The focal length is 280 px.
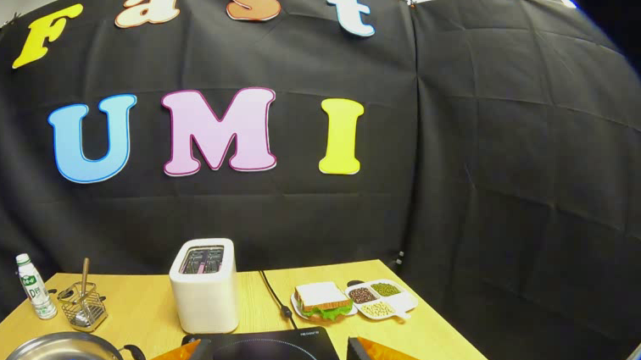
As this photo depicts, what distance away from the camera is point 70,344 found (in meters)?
0.244

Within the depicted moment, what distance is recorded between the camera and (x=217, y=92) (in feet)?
2.626

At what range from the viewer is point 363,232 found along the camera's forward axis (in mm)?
1063

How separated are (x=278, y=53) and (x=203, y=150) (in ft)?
1.522

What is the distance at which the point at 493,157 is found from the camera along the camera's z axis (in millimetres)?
839

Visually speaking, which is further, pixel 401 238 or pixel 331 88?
pixel 401 238

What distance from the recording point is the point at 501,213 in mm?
806

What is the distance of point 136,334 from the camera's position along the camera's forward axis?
15.41 inches

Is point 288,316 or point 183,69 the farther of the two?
point 183,69

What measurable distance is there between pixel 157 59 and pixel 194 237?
715mm

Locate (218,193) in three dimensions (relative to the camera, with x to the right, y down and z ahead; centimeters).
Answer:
(-33.0, 4.4, 84.4)

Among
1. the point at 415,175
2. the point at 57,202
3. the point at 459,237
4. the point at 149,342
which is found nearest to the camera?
the point at 149,342

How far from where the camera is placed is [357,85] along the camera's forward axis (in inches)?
38.35

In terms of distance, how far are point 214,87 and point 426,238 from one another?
40.01 inches

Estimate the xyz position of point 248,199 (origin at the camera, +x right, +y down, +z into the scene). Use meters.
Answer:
(-0.237, 0.071, 0.884)

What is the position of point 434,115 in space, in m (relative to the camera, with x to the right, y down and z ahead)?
(0.474, -0.314, 1.032)

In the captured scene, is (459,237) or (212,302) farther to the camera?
(459,237)

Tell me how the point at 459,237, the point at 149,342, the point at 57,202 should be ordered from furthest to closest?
1. the point at 459,237
2. the point at 57,202
3. the point at 149,342

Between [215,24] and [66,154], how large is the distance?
0.712m

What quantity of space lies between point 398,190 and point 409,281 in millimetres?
459

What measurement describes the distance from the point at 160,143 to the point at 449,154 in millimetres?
1029

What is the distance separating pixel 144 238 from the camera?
758 millimetres

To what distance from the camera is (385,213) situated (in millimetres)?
1090
